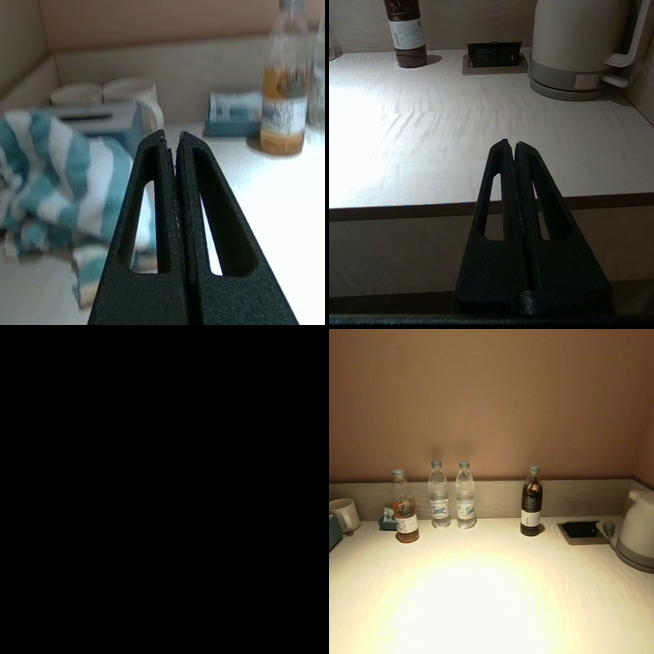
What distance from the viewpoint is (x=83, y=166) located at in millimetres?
477

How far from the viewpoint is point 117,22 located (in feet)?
2.39

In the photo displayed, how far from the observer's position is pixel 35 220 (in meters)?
0.49

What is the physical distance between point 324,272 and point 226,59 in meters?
0.42

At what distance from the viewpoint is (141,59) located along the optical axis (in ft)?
2.44

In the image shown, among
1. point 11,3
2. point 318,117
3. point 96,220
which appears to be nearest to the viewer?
point 96,220

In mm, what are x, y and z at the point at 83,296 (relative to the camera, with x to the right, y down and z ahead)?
(-80, 133, 419)

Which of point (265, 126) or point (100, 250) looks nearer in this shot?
point (100, 250)

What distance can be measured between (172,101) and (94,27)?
189mm

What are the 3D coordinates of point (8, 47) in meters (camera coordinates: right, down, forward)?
(-0.222, -0.165, 0.595)

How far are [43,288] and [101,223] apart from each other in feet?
0.31

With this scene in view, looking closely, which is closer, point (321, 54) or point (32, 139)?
point (32, 139)

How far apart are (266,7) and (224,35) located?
0.08 m

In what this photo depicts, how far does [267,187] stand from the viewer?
59.3cm

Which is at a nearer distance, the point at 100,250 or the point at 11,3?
the point at 100,250

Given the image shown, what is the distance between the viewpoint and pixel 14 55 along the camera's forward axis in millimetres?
614

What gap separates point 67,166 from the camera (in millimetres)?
481

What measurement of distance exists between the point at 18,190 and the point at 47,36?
34.2cm

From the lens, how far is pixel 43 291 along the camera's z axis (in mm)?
448

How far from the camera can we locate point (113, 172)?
48.4 cm

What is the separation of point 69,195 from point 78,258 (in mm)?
73

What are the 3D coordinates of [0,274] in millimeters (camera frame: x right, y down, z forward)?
(-187, 129, 475)

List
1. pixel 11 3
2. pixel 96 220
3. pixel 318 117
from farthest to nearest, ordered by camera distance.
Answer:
pixel 318 117
pixel 11 3
pixel 96 220
